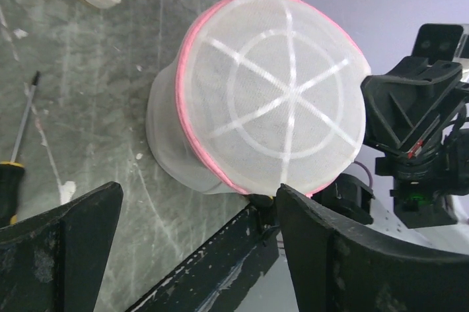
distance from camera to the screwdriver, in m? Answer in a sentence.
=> The camera's distance to the screwdriver comes out to 0.182 m.
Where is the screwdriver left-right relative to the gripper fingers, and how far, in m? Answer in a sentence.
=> The off-center distance of the screwdriver from the gripper centerline is 0.129 m left.
